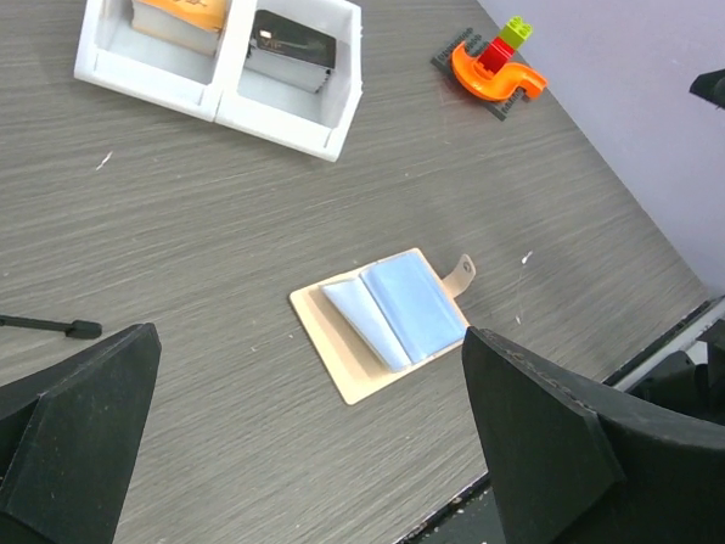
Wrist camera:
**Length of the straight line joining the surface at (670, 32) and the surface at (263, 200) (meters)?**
0.606 m

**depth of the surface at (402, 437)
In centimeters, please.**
42.5 cm

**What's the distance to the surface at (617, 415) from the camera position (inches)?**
3.4 in

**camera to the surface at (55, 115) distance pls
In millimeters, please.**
422 mm

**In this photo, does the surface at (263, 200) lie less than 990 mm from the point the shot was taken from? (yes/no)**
yes

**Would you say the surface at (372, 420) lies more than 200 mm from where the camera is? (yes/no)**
yes

